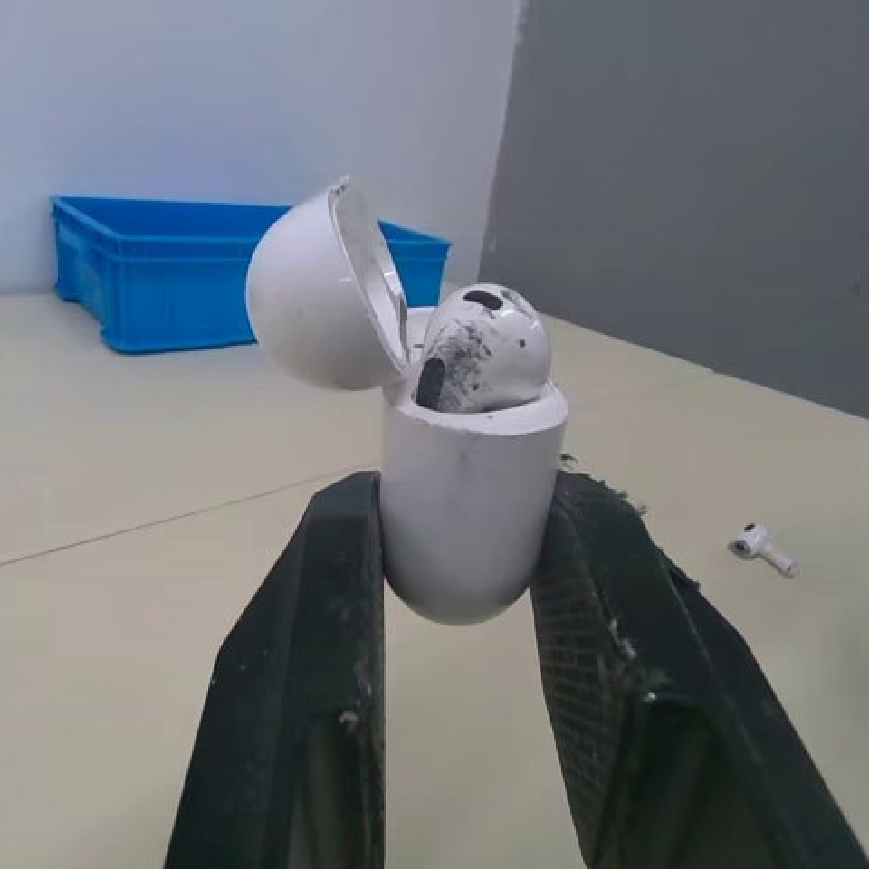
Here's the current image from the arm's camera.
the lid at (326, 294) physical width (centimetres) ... 1.7
